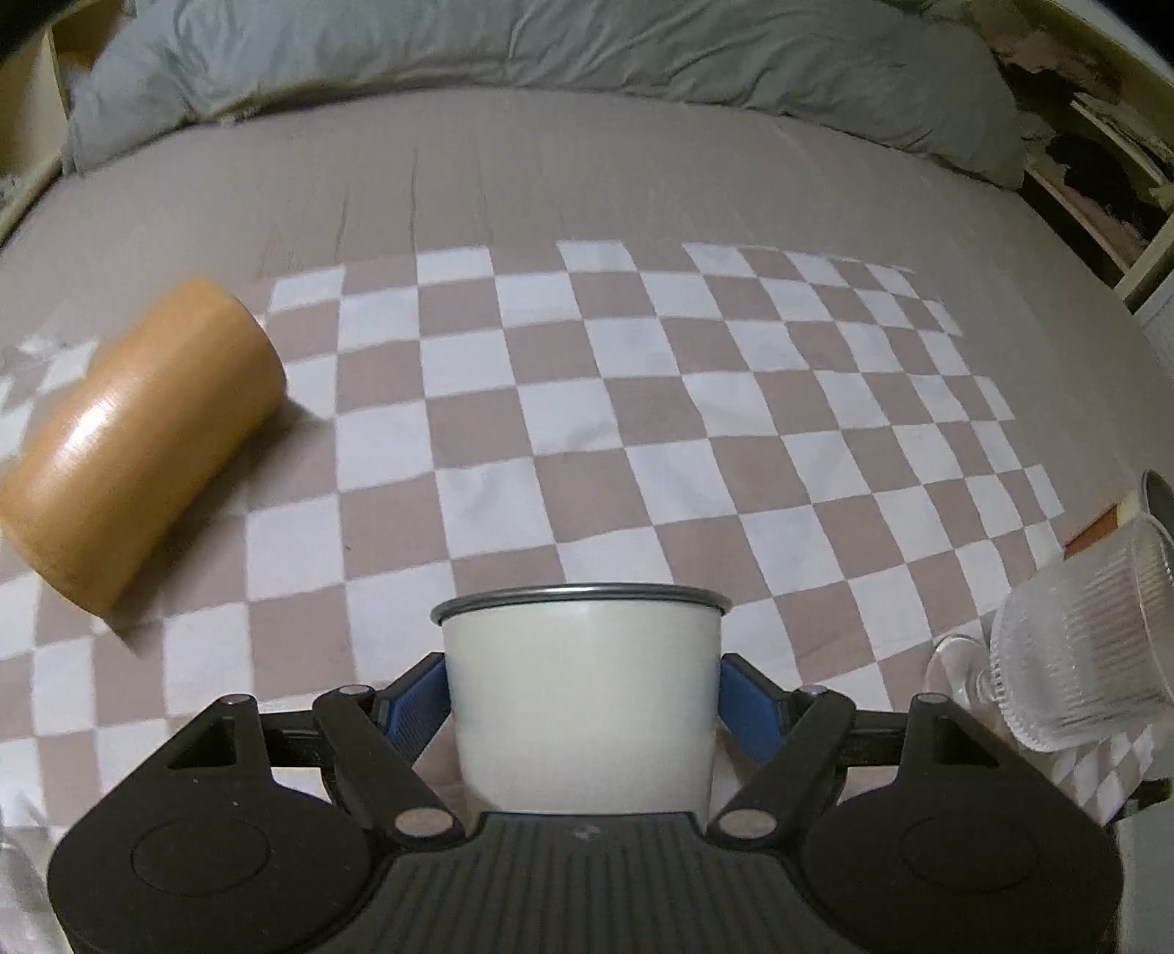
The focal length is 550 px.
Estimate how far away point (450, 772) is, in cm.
15.8
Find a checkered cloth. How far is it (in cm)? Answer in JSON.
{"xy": [588, 411], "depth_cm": 23.4}
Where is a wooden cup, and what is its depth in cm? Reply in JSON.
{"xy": [140, 448], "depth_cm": 13.7}
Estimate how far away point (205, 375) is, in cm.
15.1
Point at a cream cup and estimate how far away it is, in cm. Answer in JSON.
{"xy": [584, 697], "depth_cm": 10.6}
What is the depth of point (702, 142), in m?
0.563
